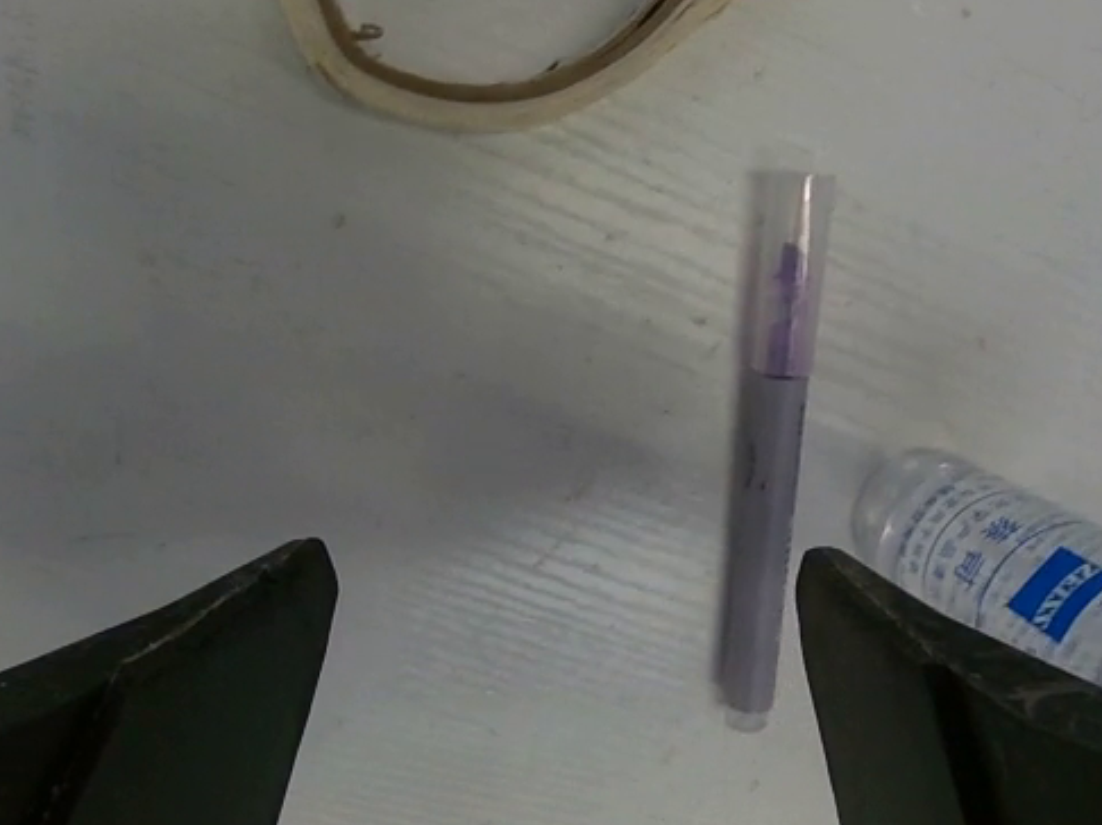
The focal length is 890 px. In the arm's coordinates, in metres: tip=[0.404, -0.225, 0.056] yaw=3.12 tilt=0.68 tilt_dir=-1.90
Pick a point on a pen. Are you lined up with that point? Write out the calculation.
Pen: pixel (794, 200)
Spot straight below the gripper: (526, 502)
Gap right in the picture ≈ 0.054 m
Gap up in the picture ≈ 0.060 m
Picture right, in the arm's axes = (cos(yaw), sin(yaw)) = (cos(3.12), sin(3.12)) = (-1.000, 0.022)
Picture up, in the arm's axes = (-sin(yaw), cos(yaw)) = (-0.022, -1.000)
Move = gap right · picture right + gap up · picture up = 0.054 · (-1.000, 0.022) + 0.060 · (-0.022, -1.000) = (-0.055, -0.059) m
Target = tip + move = (0.404, -0.225) + (-0.055, -0.059) = (0.349, -0.284) m
Length of the move = √((-0.055)² + (-0.059)²) = 0.081 m
Lined up (within 0.02 m)? 0.081 ≥ 0.02, so no
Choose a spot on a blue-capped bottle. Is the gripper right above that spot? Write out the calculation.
Blue-capped bottle: pixel (1014, 567)
Spot straight below the gripper: (526, 502)
Gap right in the picture ≈ 0.075 m
Gap up in the picture ≈ -0.001 m
Picture right, in the arm's axes = (cos(yaw), sin(yaw)) = (cos(3.12), sin(3.12)) = (-1.000, 0.022)
Picture up, in the arm's axes = (-sin(yaw), cos(yaw)) = (-0.022, -1.000)
Move = gap right · picture right + gap up · picture up = 0.075 · (-1.000, 0.022) + (-0.001) · (-0.022, -1.000) = (-0.075, 0.003) m
Target = tip + move = (0.404, -0.225) + (-0.075, 0.003) = (0.329, -0.222) m
Length of the move = √((-0.075)² + 0.003²) = 0.075 m
Lined up (within 0.02 m)? 0.075 ≥ 0.02, so no
